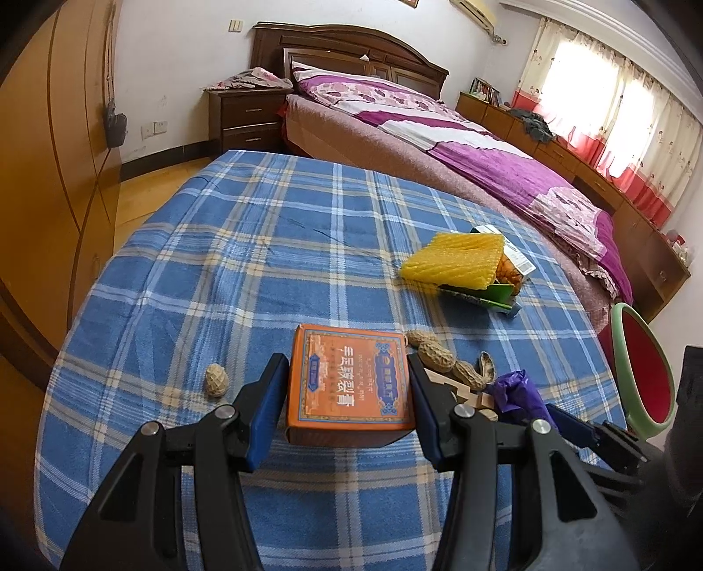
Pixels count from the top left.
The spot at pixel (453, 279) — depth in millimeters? Close to 204 mm.
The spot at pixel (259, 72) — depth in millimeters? Close to 1156 mm.
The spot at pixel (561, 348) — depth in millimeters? Close to 224 mm.
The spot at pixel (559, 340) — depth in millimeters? Close to 233 mm.
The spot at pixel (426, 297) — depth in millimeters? Close to 229 mm.
